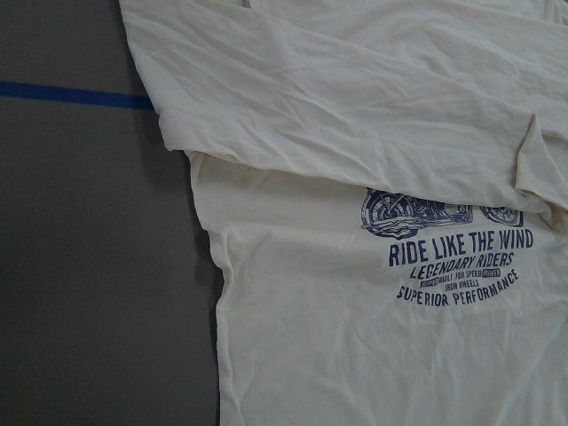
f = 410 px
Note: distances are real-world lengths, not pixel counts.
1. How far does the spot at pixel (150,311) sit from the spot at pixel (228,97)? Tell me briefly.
Just about 163 mm.
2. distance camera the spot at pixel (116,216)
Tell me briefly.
That's 269 mm.
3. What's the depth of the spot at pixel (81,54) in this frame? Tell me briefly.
280 mm, roughly.
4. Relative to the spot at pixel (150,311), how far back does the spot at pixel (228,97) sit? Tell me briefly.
The spot at pixel (228,97) sits 44 mm further back.
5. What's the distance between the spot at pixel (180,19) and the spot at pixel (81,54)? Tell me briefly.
roughly 77 mm
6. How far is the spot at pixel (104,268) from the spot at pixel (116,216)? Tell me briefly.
~34 mm
